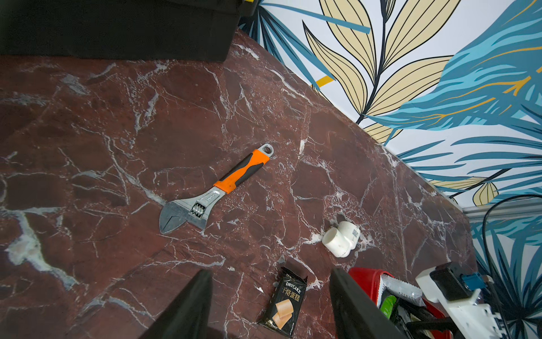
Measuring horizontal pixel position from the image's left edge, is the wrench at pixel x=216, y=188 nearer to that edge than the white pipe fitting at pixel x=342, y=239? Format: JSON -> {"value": "yes"}
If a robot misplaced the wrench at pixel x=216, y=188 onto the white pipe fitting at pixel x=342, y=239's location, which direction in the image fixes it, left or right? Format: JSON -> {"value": "left"}
